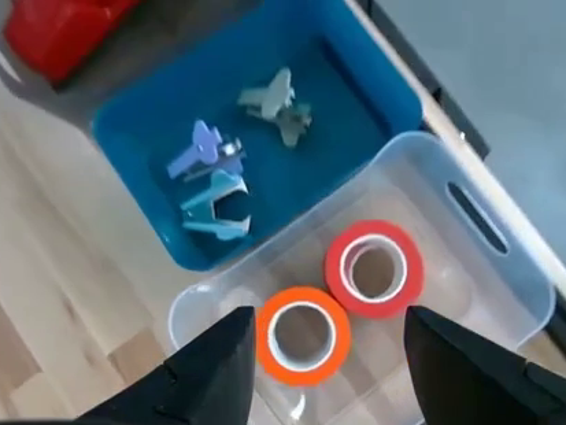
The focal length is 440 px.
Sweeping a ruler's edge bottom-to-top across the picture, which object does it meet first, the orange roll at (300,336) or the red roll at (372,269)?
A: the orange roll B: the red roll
A
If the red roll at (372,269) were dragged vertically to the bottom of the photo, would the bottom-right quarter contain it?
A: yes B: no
A
